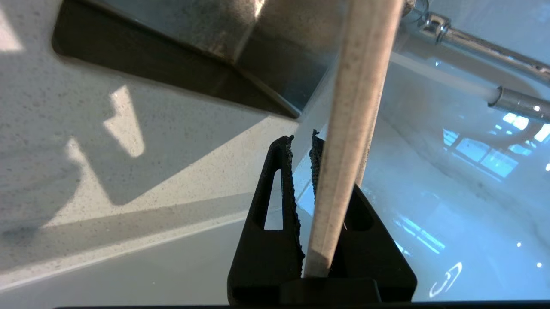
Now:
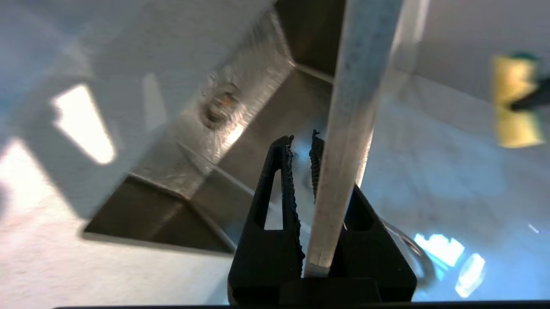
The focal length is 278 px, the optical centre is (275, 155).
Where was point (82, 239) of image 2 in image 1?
[62, 61]
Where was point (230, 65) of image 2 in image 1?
out of view
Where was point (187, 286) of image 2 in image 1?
[245, 150]
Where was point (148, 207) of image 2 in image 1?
[181, 63]
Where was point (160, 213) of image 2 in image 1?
[198, 70]
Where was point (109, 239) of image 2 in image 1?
[113, 71]
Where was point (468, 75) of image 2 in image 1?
out of view
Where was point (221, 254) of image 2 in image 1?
[280, 115]
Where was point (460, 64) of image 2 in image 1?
out of view
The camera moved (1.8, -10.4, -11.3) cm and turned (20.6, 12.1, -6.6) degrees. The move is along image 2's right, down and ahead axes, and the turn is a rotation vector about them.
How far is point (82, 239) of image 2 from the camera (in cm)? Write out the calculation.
In image 1: (62, 61)
Lens distortion: small
Corrected for the turn = (62, 61) rotated by (-20.6, -12.1, 6.6) degrees = (-18, 126)
Disparity in y = 126 - 239 = -113 px
Pixels from centre = 126 - 155 = -29 px
Depth = (focal length × move down - pixels from centre × move ahead) / disparity = (278 × (-10.4) - (-29) × (-11.3)) / (-113) = (-2891.2 - 327.7) / (-113) = -3218.9 / (-113) = 28.5 cm
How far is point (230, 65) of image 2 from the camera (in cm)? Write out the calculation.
In image 1: out of view, so can't triangulate
Depth ≈ 62.2 cm
